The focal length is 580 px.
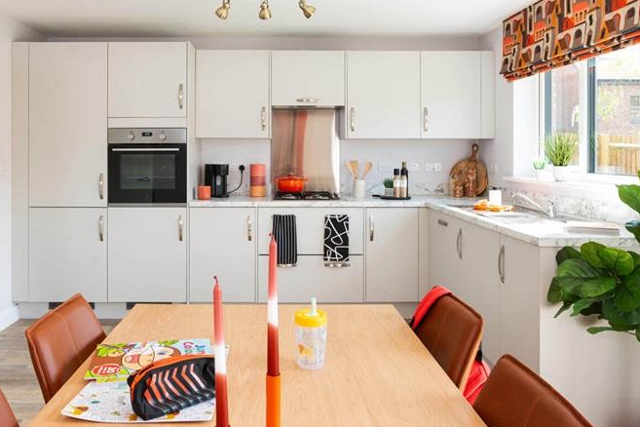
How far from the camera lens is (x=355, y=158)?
5094 mm

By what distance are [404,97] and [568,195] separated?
162cm

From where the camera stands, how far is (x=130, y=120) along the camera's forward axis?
432 centimetres

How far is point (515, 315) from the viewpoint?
297cm

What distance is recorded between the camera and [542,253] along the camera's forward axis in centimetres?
268

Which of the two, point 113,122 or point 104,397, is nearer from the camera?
point 104,397

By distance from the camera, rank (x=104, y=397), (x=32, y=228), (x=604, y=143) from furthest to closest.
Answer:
(x=32, y=228) → (x=604, y=143) → (x=104, y=397)

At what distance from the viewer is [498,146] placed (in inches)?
188

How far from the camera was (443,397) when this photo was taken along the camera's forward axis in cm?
136

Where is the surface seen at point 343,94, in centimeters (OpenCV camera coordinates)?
(19, -98, 472)

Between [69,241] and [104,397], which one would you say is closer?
[104,397]

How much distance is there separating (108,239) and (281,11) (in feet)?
7.08

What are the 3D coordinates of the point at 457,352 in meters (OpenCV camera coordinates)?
(0.38, 0.39, 1.68)

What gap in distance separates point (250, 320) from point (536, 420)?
99 centimetres

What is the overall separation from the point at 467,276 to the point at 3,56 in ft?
11.9

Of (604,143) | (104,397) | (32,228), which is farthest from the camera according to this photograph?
(32,228)

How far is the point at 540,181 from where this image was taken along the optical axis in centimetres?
399

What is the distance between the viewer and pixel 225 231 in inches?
175

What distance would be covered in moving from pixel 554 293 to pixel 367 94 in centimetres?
258

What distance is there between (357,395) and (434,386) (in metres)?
0.20

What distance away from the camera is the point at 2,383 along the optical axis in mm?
3146

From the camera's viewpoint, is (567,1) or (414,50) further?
(414,50)

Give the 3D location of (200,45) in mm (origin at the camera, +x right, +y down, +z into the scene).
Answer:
(-1040, -1456, 4852)
